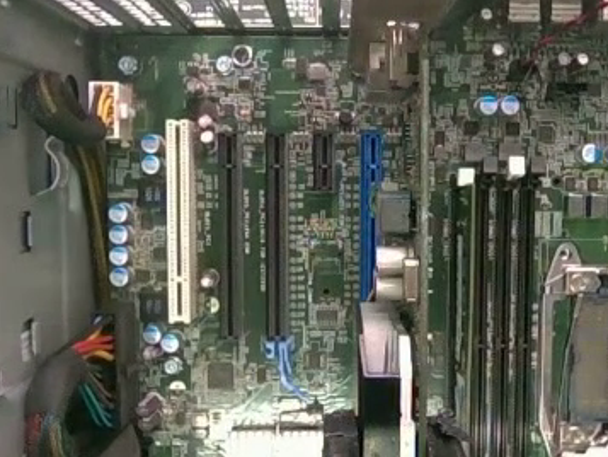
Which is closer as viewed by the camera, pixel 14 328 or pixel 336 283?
pixel 14 328

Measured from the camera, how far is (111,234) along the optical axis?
29.4cm

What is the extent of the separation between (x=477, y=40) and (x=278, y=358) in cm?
16.6

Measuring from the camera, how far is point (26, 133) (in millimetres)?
245

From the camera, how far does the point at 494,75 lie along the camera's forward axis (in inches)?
11.36

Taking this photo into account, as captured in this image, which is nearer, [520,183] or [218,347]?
[520,183]

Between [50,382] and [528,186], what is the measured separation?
0.203 metres

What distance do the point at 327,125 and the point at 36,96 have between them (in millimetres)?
117

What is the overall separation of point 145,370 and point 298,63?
0.151 m

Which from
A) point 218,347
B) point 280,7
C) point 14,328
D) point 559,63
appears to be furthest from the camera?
point 218,347

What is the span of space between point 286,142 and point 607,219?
14.7cm

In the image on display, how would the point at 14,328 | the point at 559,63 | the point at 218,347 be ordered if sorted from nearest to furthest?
the point at 14,328
the point at 559,63
the point at 218,347

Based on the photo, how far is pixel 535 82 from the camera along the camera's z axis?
287 millimetres

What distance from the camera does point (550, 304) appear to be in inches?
11.53

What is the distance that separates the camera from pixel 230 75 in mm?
295

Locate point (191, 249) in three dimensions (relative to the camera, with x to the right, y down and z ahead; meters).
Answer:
(-0.047, 0.009, 0.291)

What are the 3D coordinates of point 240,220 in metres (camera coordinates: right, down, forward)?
(-0.027, -0.003, 0.297)

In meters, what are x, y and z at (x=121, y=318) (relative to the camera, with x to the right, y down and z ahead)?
(-0.076, 0.037, 0.287)

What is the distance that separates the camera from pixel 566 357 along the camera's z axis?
293 mm

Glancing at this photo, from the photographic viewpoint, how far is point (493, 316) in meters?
0.294

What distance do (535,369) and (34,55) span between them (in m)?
0.242

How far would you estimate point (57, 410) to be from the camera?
238 millimetres
